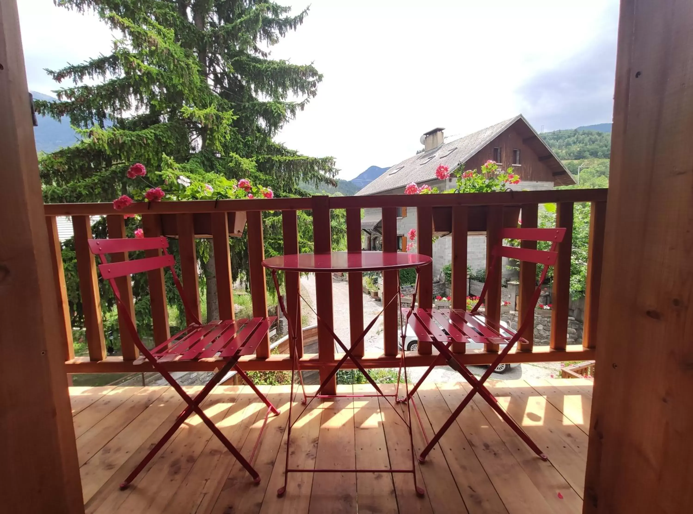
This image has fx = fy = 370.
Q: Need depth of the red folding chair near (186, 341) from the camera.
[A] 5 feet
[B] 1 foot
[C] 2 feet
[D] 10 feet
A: [A]
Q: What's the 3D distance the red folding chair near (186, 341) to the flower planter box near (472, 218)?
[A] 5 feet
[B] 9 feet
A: [A]
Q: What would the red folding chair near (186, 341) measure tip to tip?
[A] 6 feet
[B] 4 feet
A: [B]
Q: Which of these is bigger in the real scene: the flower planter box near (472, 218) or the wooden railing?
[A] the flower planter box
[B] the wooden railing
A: [B]
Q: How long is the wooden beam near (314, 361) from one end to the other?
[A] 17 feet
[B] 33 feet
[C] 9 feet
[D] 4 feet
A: [C]
